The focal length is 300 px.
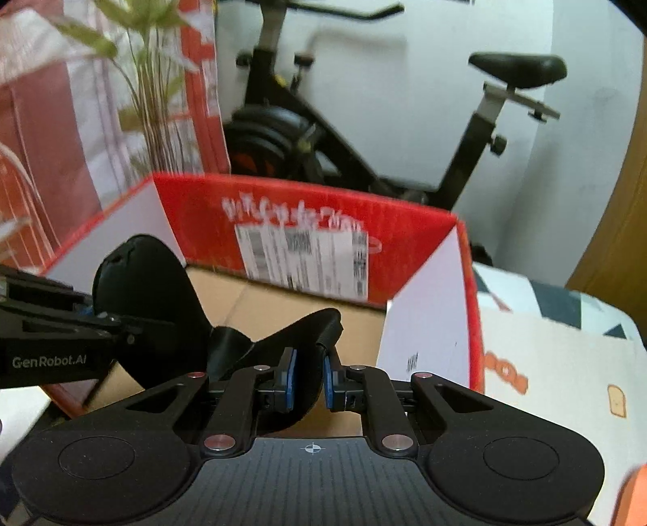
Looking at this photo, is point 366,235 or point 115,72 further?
point 115,72

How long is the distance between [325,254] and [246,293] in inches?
4.03

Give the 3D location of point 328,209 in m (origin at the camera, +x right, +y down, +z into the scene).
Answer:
(0.016, -0.061, 0.246)

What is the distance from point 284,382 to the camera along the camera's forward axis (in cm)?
9.5

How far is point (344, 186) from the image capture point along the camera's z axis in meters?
0.82

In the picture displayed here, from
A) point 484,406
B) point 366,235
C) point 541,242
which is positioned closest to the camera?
point 484,406

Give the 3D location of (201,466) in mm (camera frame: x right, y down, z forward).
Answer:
(-21, 36, 49)

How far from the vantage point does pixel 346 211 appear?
0.795 ft

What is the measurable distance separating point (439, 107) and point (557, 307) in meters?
0.77

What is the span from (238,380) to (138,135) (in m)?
0.60

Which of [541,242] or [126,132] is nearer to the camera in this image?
[126,132]

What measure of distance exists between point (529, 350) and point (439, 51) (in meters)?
0.90

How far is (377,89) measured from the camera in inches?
32.56

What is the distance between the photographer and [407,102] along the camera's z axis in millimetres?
820

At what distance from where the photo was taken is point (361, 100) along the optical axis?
2.864ft

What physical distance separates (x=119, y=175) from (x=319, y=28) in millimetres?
803

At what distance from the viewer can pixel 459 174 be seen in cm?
66.2

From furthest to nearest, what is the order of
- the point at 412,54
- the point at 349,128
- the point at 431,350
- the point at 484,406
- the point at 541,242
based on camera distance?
the point at 349,128
the point at 412,54
the point at 541,242
the point at 431,350
the point at 484,406

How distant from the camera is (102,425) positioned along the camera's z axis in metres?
0.05

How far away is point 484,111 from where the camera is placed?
53.9cm

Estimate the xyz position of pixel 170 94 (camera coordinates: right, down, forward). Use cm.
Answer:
(-29.6, -40.2, 50.3)

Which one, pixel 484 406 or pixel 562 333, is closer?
pixel 484 406

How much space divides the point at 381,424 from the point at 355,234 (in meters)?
0.21
